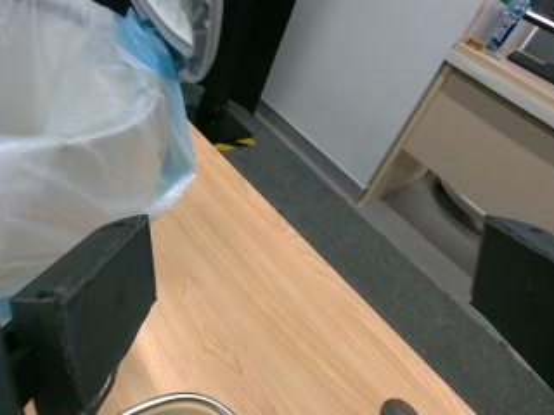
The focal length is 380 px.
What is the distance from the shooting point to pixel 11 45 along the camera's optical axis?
0.26 m

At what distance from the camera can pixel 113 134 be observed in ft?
0.55

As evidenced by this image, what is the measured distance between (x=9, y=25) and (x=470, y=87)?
1.32m

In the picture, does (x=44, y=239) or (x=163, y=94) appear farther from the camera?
(x=163, y=94)

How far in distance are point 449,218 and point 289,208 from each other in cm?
84.6

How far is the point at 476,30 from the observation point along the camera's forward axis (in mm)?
1216

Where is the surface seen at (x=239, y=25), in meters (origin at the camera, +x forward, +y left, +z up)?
(1.392, 0.137, 0.678)

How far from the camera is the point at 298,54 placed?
5.482 feet

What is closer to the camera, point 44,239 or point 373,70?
point 44,239

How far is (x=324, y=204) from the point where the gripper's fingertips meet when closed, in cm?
146.8

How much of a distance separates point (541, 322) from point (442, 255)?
1652 millimetres

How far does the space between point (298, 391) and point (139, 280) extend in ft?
1.06

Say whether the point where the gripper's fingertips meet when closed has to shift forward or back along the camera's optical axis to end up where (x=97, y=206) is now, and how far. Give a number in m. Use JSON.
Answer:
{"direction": "forward", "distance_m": 0.064}

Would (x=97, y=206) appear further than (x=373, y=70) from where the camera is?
No

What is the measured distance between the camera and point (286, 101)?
1.81m

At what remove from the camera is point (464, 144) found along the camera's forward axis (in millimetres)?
1314

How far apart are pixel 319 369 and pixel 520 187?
1161mm

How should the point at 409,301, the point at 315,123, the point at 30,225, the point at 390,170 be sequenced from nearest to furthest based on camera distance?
the point at 30,225 → the point at 409,301 → the point at 390,170 → the point at 315,123

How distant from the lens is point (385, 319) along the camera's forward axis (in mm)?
1235

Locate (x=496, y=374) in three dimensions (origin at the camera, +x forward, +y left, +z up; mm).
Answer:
(1216, -718, -548)

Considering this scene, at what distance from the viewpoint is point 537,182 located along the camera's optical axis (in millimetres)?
1185

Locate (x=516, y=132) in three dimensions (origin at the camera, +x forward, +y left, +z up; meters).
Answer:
(1.187, -0.767, 0.241)

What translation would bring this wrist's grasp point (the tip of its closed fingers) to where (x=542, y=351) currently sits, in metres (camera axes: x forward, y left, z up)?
(-0.039, -0.043, -0.022)

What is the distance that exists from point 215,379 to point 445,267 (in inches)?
55.52

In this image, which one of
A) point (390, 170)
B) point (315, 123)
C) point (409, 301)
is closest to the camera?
point (409, 301)

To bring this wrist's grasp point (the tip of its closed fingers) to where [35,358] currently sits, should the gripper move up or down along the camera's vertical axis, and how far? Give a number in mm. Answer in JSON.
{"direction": "down", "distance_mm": 17}

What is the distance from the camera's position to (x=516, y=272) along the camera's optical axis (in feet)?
0.26
